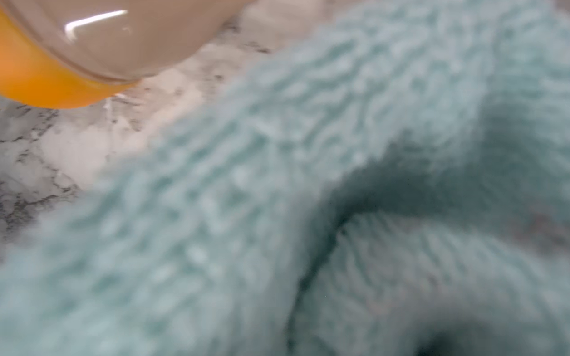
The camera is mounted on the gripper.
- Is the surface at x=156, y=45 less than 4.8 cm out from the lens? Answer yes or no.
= No.
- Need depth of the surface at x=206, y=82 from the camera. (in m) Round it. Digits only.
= 0.14
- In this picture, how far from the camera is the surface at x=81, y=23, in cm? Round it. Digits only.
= 11
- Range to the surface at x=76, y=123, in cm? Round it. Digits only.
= 18
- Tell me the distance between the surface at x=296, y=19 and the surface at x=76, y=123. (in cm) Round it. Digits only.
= 13
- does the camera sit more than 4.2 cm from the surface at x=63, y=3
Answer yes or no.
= Yes.
